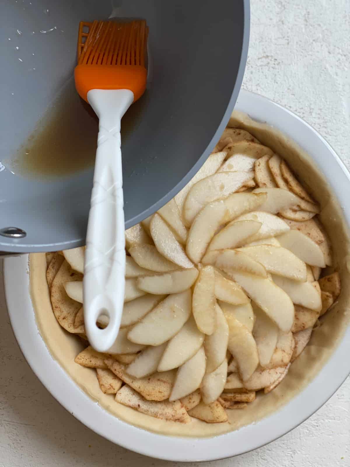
**Question:** Before I go further, how long is the sliced pear seen at (152, 406)? Measure in centimeters.
**Answer:** 5.5

**Question:** Of the white brush handle seen at (106, 224) and the sliced pear seen at (152, 406), which lies nearer to the camera?
**Answer:** white brush handle

**Question:** From end to end, how long is the white brush handle seen at (106, 224)? Measure in centimeters.
**Answer:** 12.8

**Question:** Find the depth of the orange silicone brush head seen at (111, 57). Measure in centimeters.
**Answer:** 38.1

